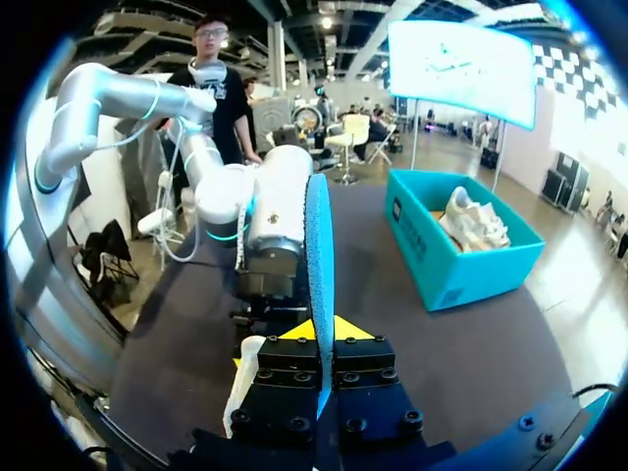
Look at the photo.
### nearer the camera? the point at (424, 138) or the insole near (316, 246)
insole near (316, 246)

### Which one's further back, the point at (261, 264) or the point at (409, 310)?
point at (409, 310)

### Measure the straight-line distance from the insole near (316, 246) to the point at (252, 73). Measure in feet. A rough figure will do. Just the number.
23

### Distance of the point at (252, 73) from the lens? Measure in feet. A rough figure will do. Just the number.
15

